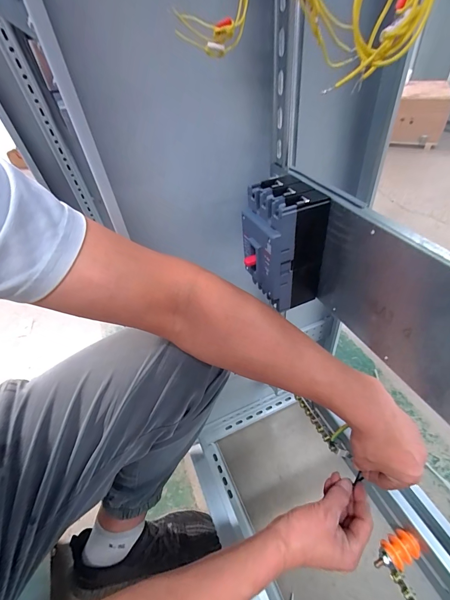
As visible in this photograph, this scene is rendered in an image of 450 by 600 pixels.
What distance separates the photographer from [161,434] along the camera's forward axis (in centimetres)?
35.6

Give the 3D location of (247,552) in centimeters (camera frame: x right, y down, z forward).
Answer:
(2.4, 27.6, 29.2)

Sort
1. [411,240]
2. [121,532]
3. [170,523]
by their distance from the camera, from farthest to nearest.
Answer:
[170,523], [121,532], [411,240]

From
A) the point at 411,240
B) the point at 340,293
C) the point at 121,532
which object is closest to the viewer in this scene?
the point at 411,240

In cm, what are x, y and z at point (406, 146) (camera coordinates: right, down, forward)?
(130.4, -106.9, 216.9)

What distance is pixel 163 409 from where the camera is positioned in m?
0.34

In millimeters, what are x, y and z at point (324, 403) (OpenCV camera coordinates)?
(106, 112, 299)

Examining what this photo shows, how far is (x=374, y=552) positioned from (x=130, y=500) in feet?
1.63

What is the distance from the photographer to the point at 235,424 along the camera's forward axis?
0.74m

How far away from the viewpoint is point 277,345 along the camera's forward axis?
299mm

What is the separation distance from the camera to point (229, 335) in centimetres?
30.1

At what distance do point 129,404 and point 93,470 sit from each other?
0.09 m

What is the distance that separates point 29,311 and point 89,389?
37.41 inches

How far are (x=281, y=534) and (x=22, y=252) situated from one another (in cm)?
37.5

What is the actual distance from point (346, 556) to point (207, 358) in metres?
0.27

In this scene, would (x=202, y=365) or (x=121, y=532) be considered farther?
(x=121, y=532)

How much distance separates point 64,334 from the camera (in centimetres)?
112.2

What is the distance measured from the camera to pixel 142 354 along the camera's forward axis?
0.35 meters

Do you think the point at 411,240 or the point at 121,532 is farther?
the point at 121,532

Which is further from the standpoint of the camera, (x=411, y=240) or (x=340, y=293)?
(x=340, y=293)

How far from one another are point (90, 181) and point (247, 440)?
0.65 metres

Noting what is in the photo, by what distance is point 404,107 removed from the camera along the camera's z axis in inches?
80.37

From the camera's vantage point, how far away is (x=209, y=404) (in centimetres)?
39.8
